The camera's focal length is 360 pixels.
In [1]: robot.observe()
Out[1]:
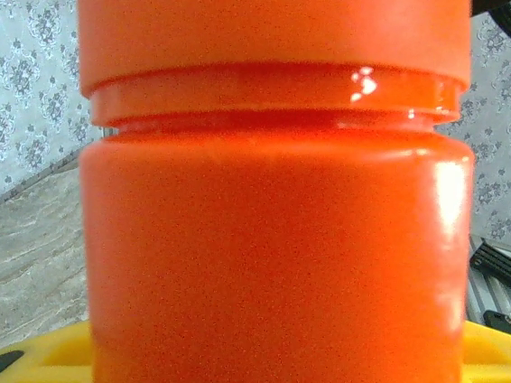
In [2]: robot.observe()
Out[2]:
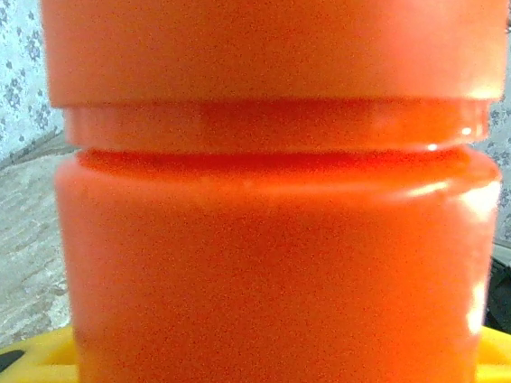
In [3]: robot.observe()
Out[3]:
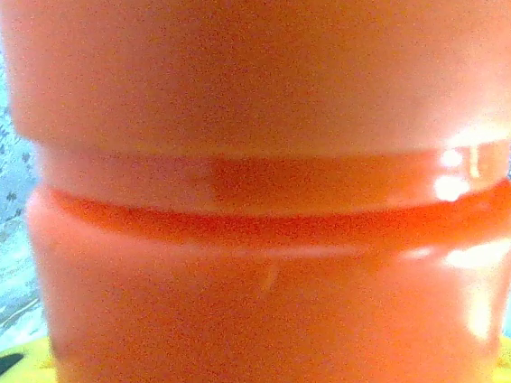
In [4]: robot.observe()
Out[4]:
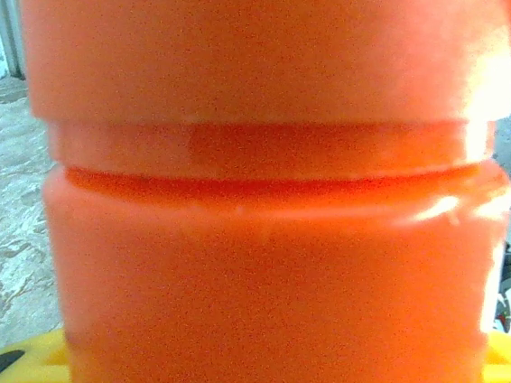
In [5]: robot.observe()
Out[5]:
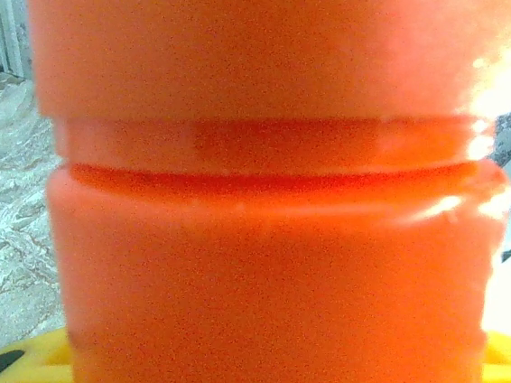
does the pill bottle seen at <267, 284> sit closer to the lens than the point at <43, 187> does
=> Yes.
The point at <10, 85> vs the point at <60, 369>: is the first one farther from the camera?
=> Yes.
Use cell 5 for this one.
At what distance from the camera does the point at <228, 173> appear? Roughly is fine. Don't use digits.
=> Two inches.
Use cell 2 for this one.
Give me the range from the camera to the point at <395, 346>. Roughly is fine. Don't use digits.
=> Two inches.
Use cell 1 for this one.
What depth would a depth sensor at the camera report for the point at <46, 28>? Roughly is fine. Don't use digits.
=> Twenty-two inches.
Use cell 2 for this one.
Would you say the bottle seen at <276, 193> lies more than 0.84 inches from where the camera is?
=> Yes.
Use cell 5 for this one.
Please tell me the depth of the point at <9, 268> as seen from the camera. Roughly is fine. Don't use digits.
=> Fifteen inches.
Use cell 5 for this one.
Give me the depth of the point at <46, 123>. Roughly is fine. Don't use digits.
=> Twenty-two inches.
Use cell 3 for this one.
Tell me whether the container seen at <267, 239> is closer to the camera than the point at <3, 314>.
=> Yes.
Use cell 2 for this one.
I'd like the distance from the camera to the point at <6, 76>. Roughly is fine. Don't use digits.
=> Twenty-two inches.
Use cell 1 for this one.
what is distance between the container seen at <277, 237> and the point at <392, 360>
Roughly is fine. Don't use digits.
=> One inch.
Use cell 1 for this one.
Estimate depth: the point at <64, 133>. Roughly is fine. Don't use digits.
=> Twenty-six inches.
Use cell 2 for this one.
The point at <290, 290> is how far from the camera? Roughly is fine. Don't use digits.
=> Two inches.
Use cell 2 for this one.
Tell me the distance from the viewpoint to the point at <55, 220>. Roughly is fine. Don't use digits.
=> Twenty inches.
